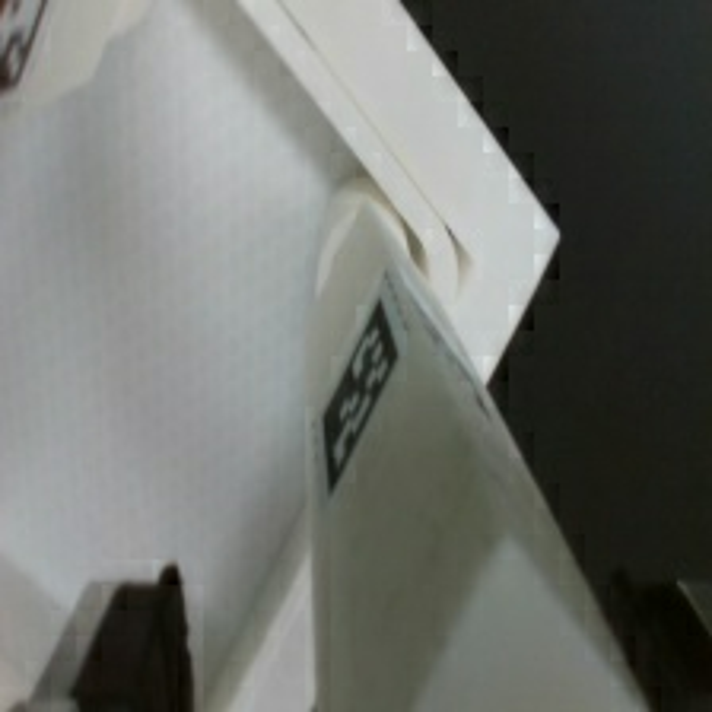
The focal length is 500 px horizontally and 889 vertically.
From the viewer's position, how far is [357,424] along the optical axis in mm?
93

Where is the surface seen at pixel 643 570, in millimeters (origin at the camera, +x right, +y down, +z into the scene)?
(131, 57, 233)

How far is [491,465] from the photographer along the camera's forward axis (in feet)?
0.206

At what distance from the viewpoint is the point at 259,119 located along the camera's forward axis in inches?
6.99

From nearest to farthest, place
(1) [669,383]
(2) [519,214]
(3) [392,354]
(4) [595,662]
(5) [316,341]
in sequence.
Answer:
(4) [595,662]
(3) [392,354]
(5) [316,341]
(2) [519,214]
(1) [669,383]

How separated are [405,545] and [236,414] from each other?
14.8cm

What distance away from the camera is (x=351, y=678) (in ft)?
0.215

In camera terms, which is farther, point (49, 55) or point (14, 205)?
point (14, 205)

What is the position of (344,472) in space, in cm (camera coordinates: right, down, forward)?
(-0.3, 1.2, 9.0)

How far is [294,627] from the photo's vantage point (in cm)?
19.6

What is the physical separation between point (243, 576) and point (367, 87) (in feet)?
0.436

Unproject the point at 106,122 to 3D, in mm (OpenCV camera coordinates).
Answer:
(-89, -45, 175)

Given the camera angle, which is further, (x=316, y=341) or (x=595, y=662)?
(x=316, y=341)

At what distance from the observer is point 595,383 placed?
0.691 feet

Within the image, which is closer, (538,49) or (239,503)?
(538,49)

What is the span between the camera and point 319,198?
7.27 inches

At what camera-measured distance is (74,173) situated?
0.179 metres

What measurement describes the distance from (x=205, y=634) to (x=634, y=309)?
0.654 feet

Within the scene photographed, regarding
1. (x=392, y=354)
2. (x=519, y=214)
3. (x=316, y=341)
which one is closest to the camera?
(x=392, y=354)

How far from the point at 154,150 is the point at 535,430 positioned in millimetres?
163

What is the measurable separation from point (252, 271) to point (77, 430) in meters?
0.081

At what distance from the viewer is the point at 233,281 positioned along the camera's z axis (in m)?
0.190

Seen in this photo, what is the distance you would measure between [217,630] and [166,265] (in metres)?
0.097
